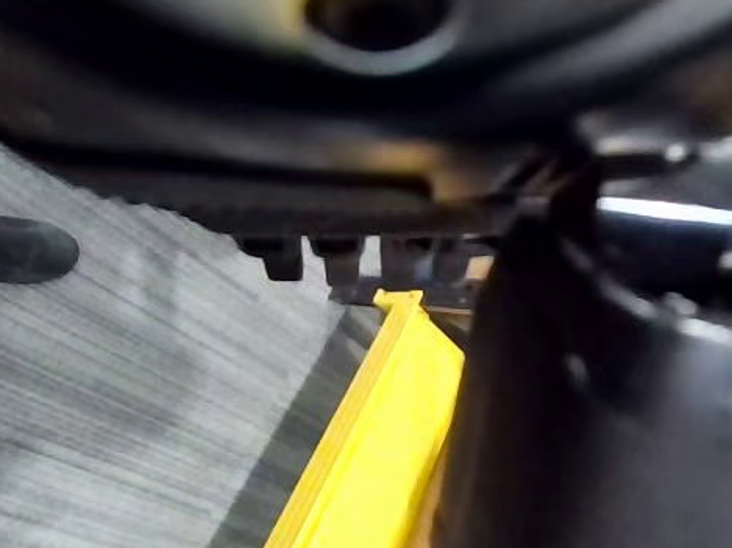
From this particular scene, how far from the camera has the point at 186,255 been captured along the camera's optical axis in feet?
2.23

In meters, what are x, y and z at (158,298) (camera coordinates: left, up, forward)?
(0.288, -0.038, 0.655)

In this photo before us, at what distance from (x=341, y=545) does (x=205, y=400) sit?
0.29 meters

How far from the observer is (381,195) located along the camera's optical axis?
0.198 ft

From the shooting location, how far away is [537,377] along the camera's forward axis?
47 millimetres

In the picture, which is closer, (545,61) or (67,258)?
(545,61)

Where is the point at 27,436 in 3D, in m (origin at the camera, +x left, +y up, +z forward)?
(0.411, -0.198, 0.565)

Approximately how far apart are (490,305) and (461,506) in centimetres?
2.7

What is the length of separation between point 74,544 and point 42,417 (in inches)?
6.92

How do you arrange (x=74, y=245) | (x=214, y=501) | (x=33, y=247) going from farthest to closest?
(x=214, y=501), (x=74, y=245), (x=33, y=247)

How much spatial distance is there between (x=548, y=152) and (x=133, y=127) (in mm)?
45

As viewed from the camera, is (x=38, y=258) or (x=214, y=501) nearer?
(x=38, y=258)

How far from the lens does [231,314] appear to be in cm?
72.3

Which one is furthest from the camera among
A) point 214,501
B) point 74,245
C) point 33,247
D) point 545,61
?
point 214,501

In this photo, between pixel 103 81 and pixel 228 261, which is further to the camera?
pixel 228 261

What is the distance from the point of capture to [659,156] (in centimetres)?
5.1

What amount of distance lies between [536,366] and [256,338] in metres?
0.73

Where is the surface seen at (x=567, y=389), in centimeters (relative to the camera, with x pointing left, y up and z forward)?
(-1.9, -1.1, 4.3)

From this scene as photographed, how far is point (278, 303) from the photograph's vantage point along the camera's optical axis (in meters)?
0.77

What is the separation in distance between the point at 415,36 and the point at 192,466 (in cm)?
76.3

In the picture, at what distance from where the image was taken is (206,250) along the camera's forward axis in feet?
2.29

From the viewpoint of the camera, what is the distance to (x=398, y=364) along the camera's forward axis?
0.63 m

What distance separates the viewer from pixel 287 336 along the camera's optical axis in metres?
0.78
